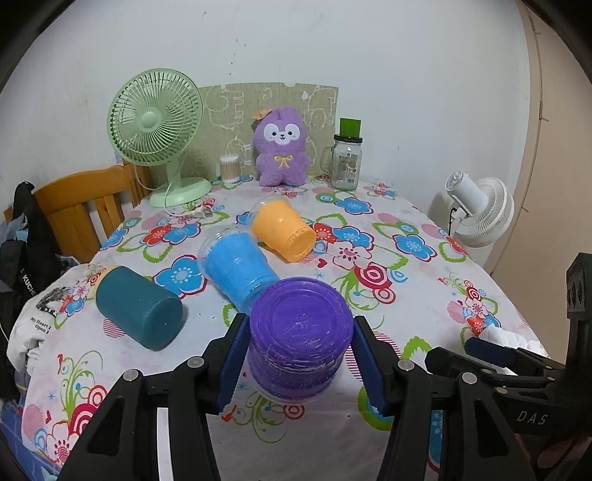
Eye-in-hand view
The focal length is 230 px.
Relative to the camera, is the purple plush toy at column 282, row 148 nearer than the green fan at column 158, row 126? No
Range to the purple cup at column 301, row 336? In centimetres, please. I'd say 10.1 centimetres.
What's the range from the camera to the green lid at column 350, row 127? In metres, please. Somewhere near 0.497 metres.
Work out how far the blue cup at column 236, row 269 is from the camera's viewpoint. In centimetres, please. That's 21.6 centimetres.
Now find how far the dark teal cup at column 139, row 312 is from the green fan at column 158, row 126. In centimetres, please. I'd say 37.2 centimetres.
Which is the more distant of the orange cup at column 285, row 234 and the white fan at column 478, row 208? My answer is the white fan.
